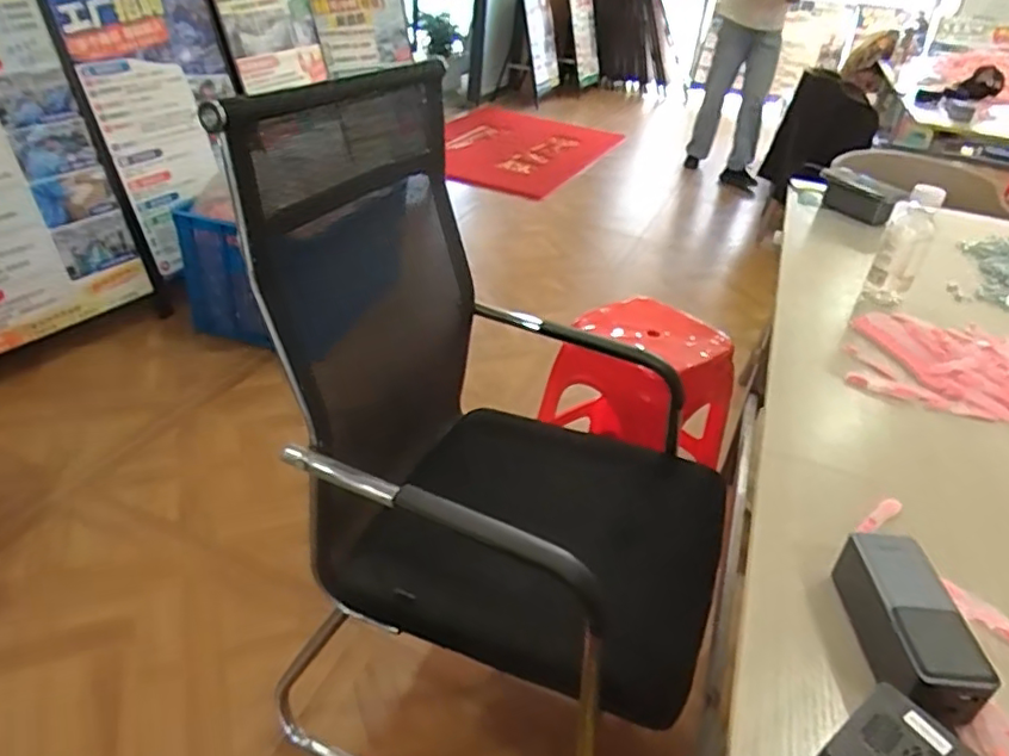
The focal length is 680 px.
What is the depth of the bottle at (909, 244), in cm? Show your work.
Endpoints: (929, 184), (881, 303)
Real size ≈ 18.5 cm
Size in pixels = √((929 − 881)² + (303 − 184)²) = 128 px
Depth = focal length × real size ÷ size in pixels = 680 × 18.5 ÷ 128 = 98.3 cm
